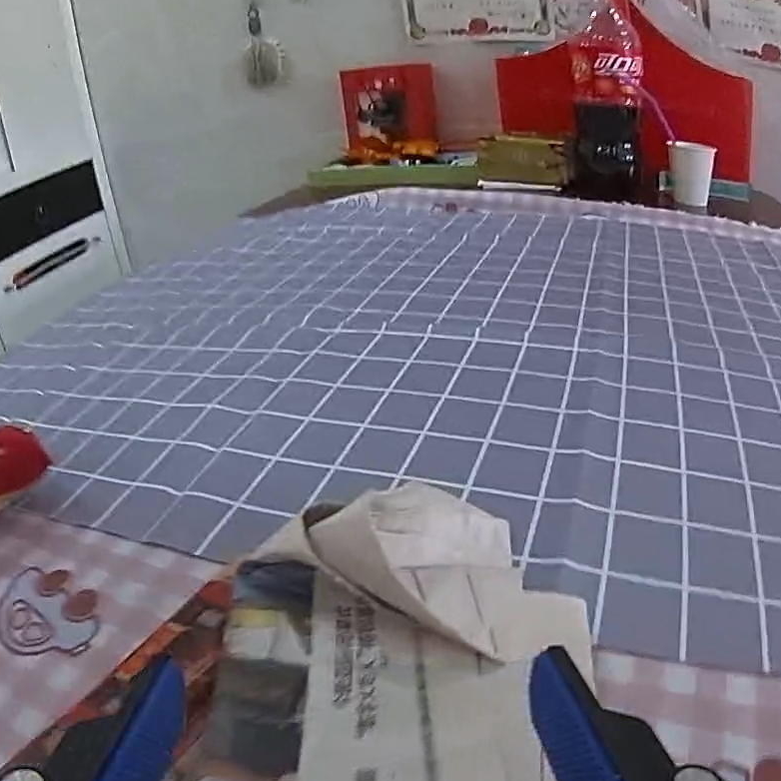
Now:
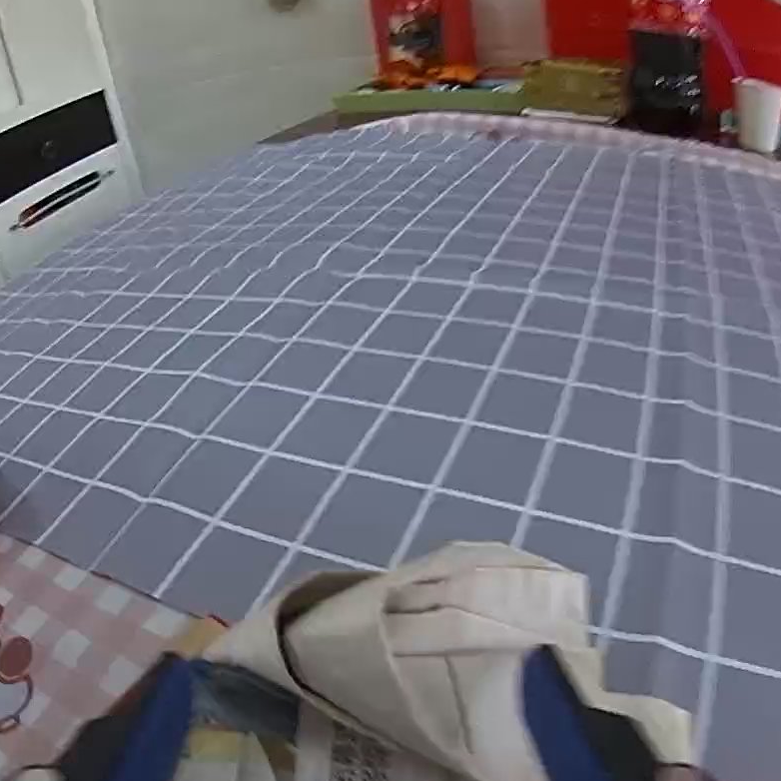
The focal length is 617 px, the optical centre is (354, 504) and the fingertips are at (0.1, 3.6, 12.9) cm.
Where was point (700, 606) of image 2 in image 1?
[597, 541]
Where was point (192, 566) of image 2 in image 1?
[222, 534]
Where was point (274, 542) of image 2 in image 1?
[283, 515]
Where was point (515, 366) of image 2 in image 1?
[461, 393]
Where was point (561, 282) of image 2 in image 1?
[501, 329]
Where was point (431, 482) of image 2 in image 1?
[397, 473]
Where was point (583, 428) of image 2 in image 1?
[511, 434]
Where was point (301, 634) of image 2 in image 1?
[320, 531]
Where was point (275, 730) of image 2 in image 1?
[296, 611]
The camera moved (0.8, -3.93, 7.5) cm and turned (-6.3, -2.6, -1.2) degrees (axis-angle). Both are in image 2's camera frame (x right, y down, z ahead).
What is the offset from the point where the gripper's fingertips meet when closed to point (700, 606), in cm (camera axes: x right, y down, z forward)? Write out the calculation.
In image 1: (597, 541)
Lens distortion: too large to triangulate
Depth by eye ≈ 16.2 cm
Right of the camera ≈ 10.4 cm
Down from the camera ≈ 3.1 cm
Offset = (right, down, depth) - fingertips = (10.4, 3.1, 16.2) - (0.1, 3.6, 12.9) = (10.3, -0.5, 3.3) cm
Between the fingers? no
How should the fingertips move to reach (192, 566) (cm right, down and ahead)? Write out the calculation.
In image 1: (222, 534)
Lens distortion: small
Without the rotation = (222, 534) rotated by (6.3, 2.6, 1.2) degrees = (251, 464)
Disparity in y = 464 - 566 = -102 px
Pixels from centre = 464 - 504 = -40 px
Depth = (focal length × move down - pixels from centre × move ahead) / disparity = (617 × (-3.93) - (-40) × 7.5) / (-102) = (-2424.81 - (-300)) / (-102) = -2124.81 / (-102) = 20.8 cm
Right of the camera = (x - centre x) × depth / focal length = (192 - 354) × 20.8 / 617 = -5.5 cm
Down from the camera = (y - centre y) × depth / focal length = (566 - 504) × 20.8 / 617 = 2.1 cm
Offset = (right, down, depth) - fingertips = (-5.5, 2.1, 20.8) - (0.1, 3.6, 12.9) = (-5.6, -1.5, 7.9) cm
Between the fingers? no
